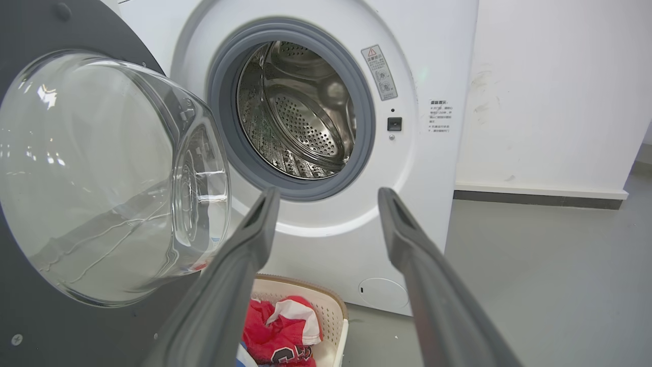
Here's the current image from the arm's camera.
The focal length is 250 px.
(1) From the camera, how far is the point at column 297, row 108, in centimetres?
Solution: 85.3 cm.
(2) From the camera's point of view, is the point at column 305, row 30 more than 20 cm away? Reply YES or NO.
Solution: YES.
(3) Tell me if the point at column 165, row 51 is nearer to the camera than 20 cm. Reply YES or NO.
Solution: NO.
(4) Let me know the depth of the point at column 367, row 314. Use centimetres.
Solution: 63.0 cm.
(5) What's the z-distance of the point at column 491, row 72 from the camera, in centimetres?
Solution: 80.1 cm.
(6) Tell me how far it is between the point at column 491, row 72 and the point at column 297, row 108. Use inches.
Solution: 25.5 in.
